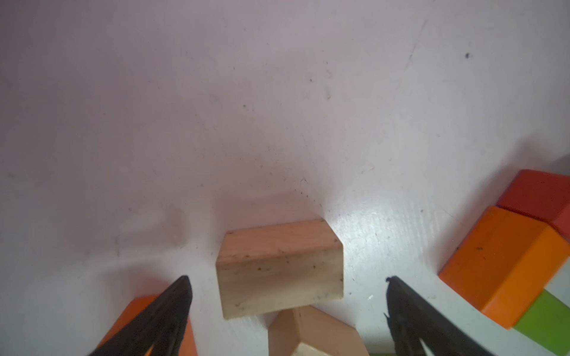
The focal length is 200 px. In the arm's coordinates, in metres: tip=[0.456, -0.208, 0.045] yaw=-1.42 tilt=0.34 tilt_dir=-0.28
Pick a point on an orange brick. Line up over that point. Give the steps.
Orange brick: at (511, 254)
Where the gripper would land: (285, 285)
Error right in the image ≈ 0.135 m
Error up in the image ≈ 0.003 m
Image right, in the arm's axes = (cos(yaw), sin(yaw)) = (cos(-1.42), sin(-1.42)) = (0.150, -0.989)
Image up, in the arm's axes = (-sin(yaw), cos(yaw)) = (0.989, 0.150)
Move = error right × image right + error up × image up = 0.135 × (0.150, -0.989) + 0.003 × (0.989, 0.150) = (0.023, -0.133) m
New position = tip + move = (0.456, -0.208) + (0.023, -0.133) = (0.479, -0.341) m
Distance to move = √(0.023² + (-0.133)²) = 0.135 m
Already lined up (within 0.02 m)? 0.135 ≥ 0.02, so no
